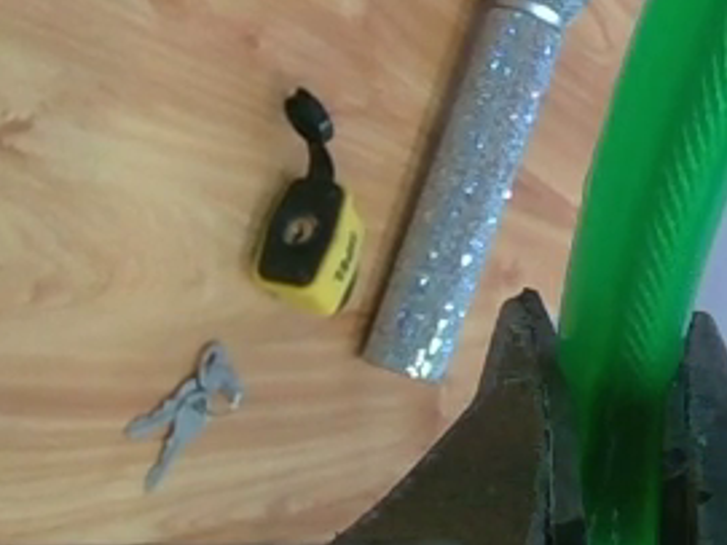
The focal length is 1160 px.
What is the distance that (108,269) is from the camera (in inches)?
16.25

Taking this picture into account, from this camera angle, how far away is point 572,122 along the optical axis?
2.423 ft

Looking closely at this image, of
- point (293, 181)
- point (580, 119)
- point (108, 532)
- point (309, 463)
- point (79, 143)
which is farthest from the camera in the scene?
point (580, 119)

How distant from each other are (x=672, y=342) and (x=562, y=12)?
0.494m

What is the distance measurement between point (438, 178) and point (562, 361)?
462 mm

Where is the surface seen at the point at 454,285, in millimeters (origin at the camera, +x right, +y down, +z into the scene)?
(45, 6, 560)

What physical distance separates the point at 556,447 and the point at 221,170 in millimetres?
359

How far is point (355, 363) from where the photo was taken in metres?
0.576

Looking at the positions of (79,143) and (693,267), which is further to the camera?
(79,143)

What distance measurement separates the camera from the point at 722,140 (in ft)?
0.285

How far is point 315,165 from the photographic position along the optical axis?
18.85 inches

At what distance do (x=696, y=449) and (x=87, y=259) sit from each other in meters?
0.331

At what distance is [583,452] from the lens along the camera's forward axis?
0.095m

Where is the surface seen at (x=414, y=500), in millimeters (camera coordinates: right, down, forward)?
(4, 17, 89)

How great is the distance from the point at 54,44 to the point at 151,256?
0.089m

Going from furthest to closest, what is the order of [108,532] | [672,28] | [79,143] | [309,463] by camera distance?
[309,463] > [108,532] > [79,143] > [672,28]

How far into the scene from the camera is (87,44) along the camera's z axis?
1.238 feet

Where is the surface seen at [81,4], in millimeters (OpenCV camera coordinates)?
(-82, -81, 370)

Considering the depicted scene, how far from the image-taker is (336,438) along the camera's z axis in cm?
57.9

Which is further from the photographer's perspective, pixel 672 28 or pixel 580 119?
pixel 580 119

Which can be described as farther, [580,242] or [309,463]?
[309,463]

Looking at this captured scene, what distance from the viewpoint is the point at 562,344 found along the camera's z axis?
108 millimetres

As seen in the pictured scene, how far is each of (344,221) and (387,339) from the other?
0.098m
